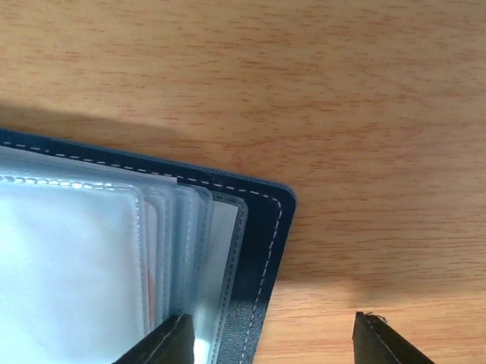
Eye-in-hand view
Question: How far sideways must you move the gripper to be aligned with the card holder @ (244, 212)?
Answer: It's 0.007m left.

Question: In the direction the gripper is pointing, how far off is the card holder @ (244, 212)?
Answer: 0.005m from the fingertips.

Question: To get the card holder @ (244, 212) straight ahead of the gripper, up or down in its camera view?
Answer: Needs to go up.

